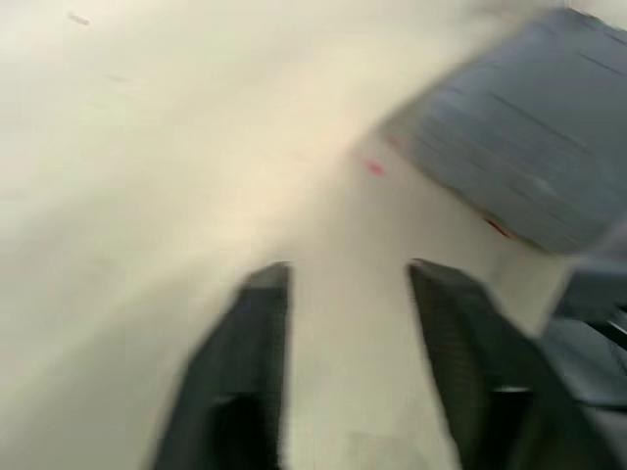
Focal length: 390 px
Input: What is the distance between point (x=440, y=363) and point (x=554, y=211), measured point to point in cm? Just the number.
Output: 14.6
Input: What is the distance between point (x=326, y=184) and point (x=313, y=191), measured point to point in cm? Just the number.
Output: 0.9
Input: What is the distance between point (x=239, y=343) and point (x=559, y=265), measured point to point in cm? Just the number.
Output: 19.7
Input: Point (x=326, y=184) nearer to the lens than point (x=440, y=363)? Yes or no?
Output: No
Input: Find which of point (x=313, y=191) and point (x=239, y=343) lies farther from the camera.
Output: point (x=313, y=191)
Input: the depth at point (x=554, y=211) in cm? Just the number.
Output: 18.6
Input: How far away does point (x=521, y=335) sit from the point where this was shot in cm? Just the number.
Output: 6.5
Input: So how far away from us is point (x=559, y=265) in this picture in cm? Just the number.
Output: 20.1
